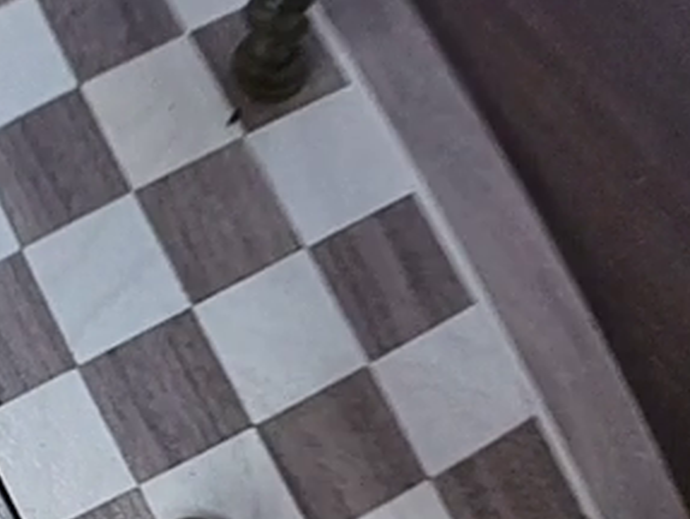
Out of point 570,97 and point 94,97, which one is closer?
point 94,97

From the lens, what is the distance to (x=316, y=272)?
0.19 m

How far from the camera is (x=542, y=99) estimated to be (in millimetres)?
232

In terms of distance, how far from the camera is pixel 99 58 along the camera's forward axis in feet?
0.62

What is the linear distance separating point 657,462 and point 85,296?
14.6cm

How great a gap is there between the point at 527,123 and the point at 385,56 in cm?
5.3

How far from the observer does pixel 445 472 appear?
0.19 meters

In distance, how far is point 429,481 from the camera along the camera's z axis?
18.5cm

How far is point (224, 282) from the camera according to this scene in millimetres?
186

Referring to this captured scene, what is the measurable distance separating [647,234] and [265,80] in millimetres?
122

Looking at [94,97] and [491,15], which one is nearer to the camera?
[94,97]

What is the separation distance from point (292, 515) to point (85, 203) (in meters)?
0.09

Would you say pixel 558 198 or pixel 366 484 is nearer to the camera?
pixel 366 484

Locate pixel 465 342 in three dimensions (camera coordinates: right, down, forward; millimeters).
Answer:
(29, 20, 192)

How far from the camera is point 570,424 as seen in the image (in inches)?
7.56

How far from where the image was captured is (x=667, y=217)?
23.2cm

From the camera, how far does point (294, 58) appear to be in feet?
0.59

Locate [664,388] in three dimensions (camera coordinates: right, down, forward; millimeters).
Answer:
(93, 37, 223)

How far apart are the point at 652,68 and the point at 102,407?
18.9cm

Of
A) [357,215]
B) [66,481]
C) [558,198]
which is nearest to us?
[66,481]

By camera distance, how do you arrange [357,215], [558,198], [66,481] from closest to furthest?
1. [66,481]
2. [357,215]
3. [558,198]

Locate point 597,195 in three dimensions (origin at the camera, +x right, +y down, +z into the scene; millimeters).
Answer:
(74, -18, 230)
